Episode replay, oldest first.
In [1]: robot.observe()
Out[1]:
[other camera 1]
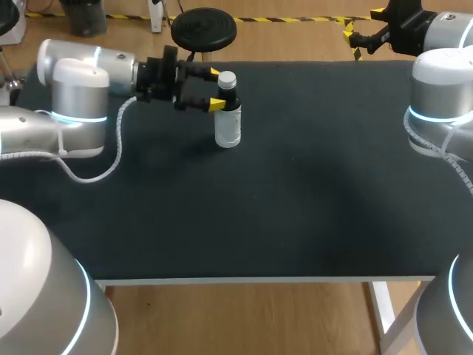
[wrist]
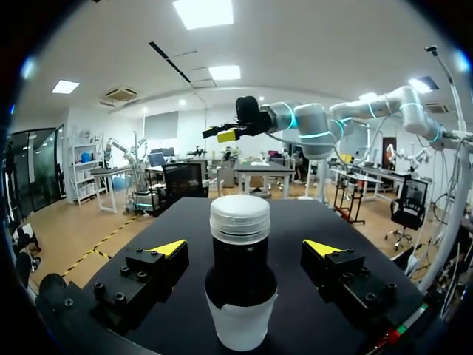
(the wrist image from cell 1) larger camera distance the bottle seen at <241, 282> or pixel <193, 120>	Pixel <193, 120>
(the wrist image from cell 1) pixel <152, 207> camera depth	2.16 m
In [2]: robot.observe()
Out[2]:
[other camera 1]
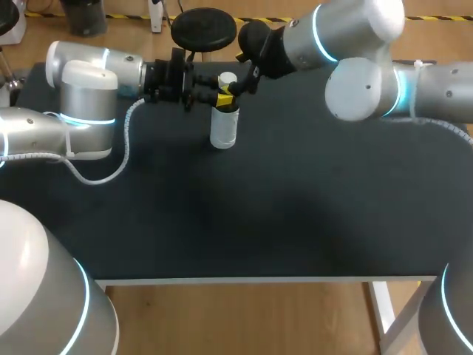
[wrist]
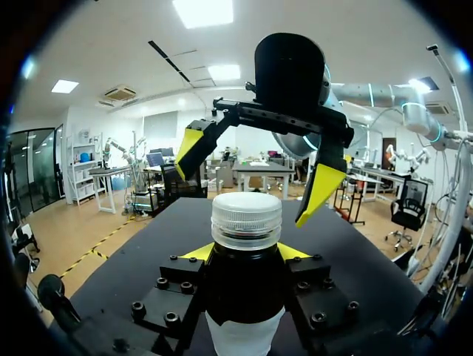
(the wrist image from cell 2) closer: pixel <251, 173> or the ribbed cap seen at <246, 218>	The ribbed cap seen at <246, 218>
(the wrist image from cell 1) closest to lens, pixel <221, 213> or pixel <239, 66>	Pixel <221, 213>
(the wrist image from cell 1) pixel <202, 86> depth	2.74 m
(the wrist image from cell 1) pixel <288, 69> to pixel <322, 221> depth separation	1.50 m
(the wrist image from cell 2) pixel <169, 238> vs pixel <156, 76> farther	Pixel <156, 76>
